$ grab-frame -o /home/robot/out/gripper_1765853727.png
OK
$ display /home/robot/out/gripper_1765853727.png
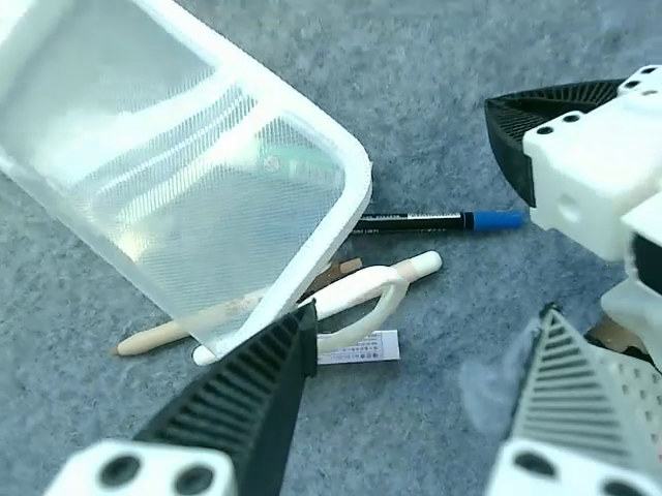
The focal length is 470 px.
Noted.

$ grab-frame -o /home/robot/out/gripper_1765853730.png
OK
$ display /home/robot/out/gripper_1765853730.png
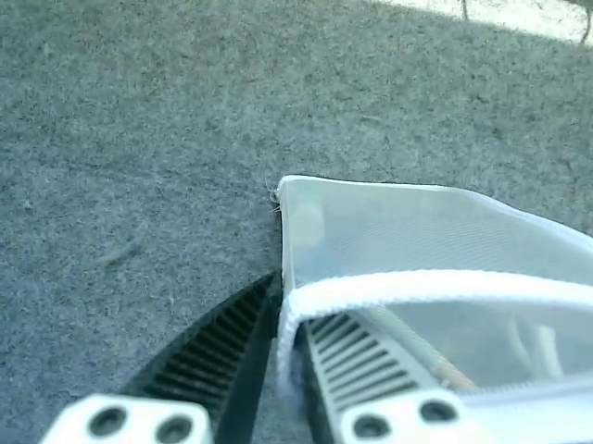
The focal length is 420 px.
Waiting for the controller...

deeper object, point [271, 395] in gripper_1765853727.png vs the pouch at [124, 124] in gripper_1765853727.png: The pouch at [124, 124] in gripper_1765853727.png.
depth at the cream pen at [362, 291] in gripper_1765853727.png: 24 centimeters.
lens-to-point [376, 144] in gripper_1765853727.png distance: 25 centimeters.
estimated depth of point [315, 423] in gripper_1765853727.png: 25 centimeters.
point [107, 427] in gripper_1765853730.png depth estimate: 7 centimeters.
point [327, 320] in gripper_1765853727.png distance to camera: 25 centimeters.
